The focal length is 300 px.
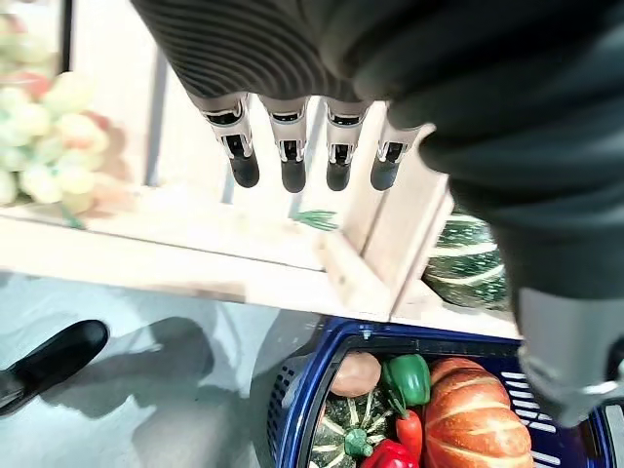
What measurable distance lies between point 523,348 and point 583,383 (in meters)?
0.013

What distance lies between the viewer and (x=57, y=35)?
0.813 feet

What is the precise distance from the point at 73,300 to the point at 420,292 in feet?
2.074

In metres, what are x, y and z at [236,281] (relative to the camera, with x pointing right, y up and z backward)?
(-0.067, -0.024, -0.250)

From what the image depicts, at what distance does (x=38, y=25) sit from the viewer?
24.3cm

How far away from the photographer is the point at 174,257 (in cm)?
25.0

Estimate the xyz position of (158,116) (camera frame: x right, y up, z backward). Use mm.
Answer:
(-147, 126, -284)

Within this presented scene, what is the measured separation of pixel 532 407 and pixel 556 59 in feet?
2.040

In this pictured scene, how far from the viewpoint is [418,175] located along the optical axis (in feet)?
0.796

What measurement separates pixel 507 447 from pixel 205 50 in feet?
1.779

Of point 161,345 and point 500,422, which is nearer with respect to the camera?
point 500,422

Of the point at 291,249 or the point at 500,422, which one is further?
the point at 500,422

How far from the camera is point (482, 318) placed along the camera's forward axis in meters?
0.304

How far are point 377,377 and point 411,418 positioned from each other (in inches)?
3.23

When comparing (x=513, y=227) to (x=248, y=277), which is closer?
(x=513, y=227)

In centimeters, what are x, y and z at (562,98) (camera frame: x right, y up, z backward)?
(3.2, 2.0, -4.0)

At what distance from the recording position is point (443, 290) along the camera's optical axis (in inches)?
11.28

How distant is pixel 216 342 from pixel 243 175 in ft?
1.853

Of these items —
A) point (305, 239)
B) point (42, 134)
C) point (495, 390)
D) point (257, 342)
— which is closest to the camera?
point (42, 134)

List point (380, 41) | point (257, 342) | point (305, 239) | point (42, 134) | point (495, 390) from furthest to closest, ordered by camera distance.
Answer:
point (257, 342) → point (495, 390) → point (305, 239) → point (42, 134) → point (380, 41)

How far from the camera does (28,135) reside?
0.225 meters

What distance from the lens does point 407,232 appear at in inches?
9.60

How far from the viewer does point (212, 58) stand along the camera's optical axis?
0.236ft
